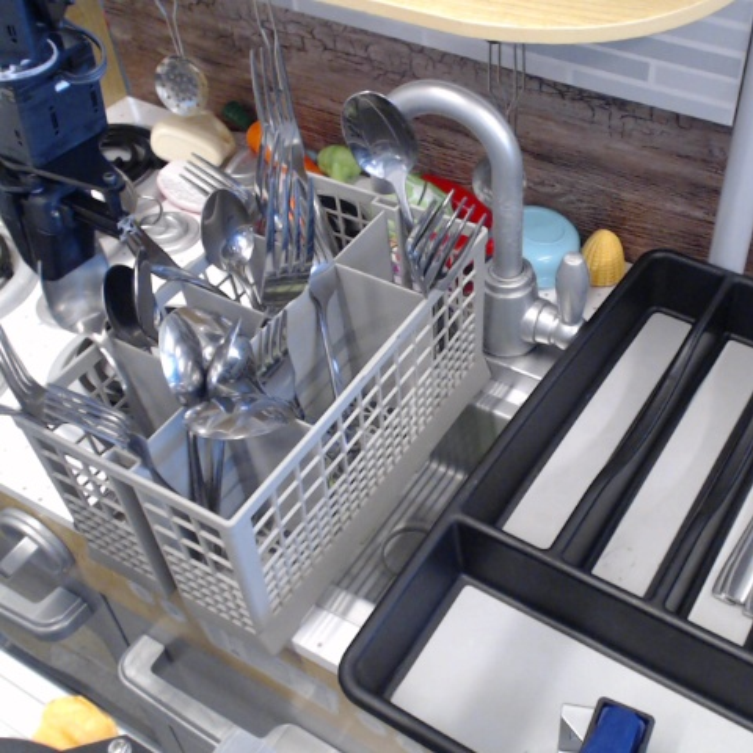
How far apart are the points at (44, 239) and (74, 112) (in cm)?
6.0
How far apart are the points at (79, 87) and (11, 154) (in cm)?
4.1
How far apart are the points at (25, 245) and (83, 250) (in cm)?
2.5
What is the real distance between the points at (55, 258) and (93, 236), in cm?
2.2
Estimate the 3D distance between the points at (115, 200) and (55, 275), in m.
0.07
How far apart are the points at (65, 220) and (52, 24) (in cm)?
8.7
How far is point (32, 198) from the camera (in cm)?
42.3
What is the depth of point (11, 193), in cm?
43.2
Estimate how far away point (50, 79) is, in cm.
40.1
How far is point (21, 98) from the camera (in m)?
0.39
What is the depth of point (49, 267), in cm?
45.2
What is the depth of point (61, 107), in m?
0.41
